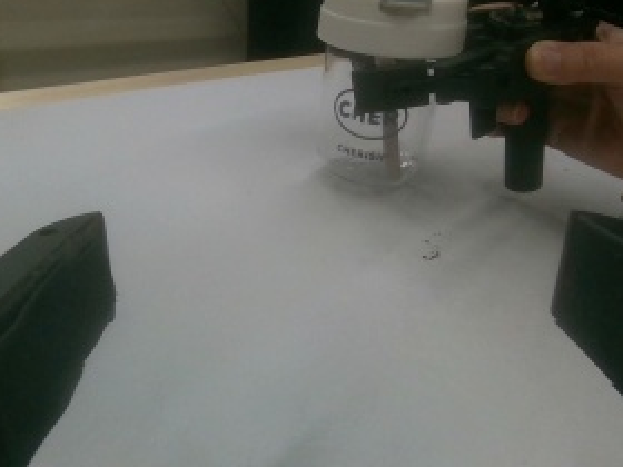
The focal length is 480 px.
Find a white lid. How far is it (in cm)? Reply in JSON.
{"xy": [388, 18], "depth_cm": 25.2}
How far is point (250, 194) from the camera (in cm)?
30.4
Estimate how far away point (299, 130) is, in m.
0.40
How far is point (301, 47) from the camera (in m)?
1.56
